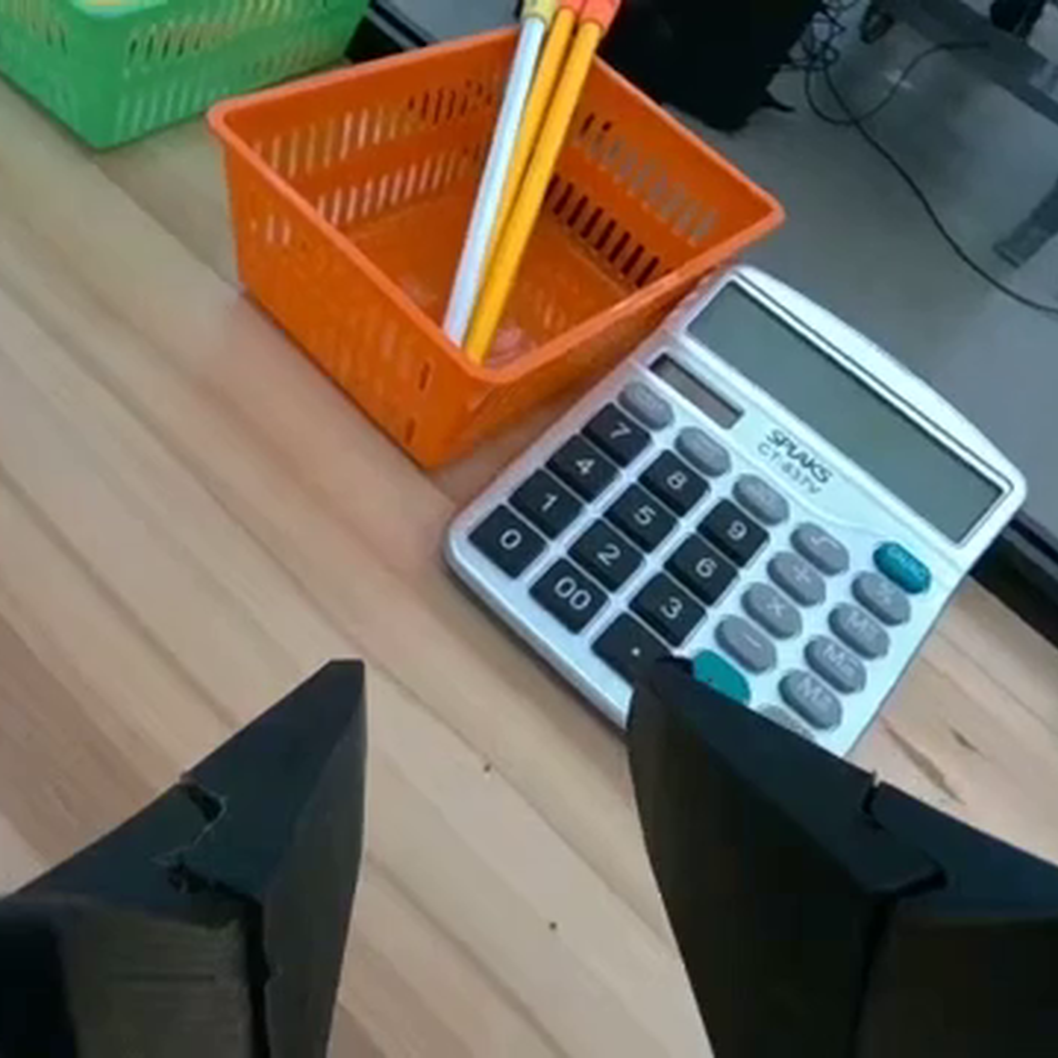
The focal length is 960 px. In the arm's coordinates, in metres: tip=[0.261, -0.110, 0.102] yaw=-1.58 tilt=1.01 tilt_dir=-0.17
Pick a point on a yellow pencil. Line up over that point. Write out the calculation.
Yellow pencil: at (521, 204)
Where the gripper would land: (332, 940)
Offset right in the picture: about 0.040 m
Offset up in the picture: about 0.210 m
Picture right, in the arm's axes = (cos(yaw), sin(yaw)) = (cos(-1.58), sin(-1.58)) = (-0.009, -1.000)
Picture up, in the arm's axes = (-sin(yaw), cos(yaw)) = (1.000, -0.009)
Move = offset right * picture right + offset up * picture up = 0.040 * (-0.009, -1.000) + 0.210 * (1.000, -0.009) = (0.210, -0.042) m
New position = tip + move = (0.261, -0.110) + (0.210, -0.042) = (0.471, -0.152) m
Length of the move = sqrt(0.210^2 + (-0.042)^2) = 0.214 m
Lined up already (within 0.02 m)? 0.214 >= 0.02, so no
